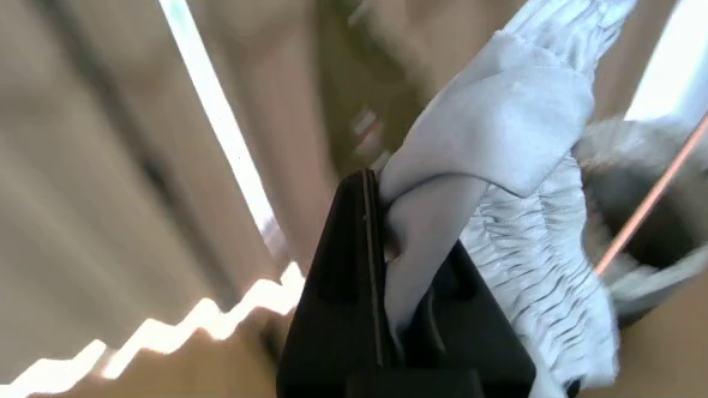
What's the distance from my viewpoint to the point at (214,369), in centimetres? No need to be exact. around 109 centimetres
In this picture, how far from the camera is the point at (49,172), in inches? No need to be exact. around 28 inches
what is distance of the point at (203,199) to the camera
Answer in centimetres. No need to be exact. around 86 centimetres
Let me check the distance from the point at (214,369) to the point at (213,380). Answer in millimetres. around 29 millimetres
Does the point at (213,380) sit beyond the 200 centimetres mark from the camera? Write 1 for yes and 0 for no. 0
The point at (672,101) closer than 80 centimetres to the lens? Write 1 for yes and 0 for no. 0
